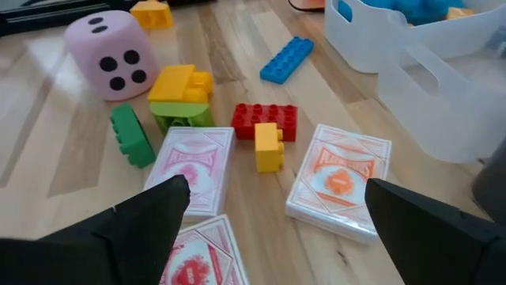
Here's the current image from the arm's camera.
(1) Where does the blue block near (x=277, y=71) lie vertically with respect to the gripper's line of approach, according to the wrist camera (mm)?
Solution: 27 up
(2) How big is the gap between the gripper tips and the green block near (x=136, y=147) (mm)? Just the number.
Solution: 170
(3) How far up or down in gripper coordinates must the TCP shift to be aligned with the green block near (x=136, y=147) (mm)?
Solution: 29 down
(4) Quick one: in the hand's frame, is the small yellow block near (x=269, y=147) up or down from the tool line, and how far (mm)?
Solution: 23 down
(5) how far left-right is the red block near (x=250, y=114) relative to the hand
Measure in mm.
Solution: 14 to the left
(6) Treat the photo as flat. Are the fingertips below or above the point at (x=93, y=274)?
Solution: Above.
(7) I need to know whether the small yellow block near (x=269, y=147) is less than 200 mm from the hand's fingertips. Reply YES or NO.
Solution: YES.
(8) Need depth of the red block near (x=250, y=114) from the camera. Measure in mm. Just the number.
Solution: 261
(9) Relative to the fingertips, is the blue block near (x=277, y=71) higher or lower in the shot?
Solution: Higher.
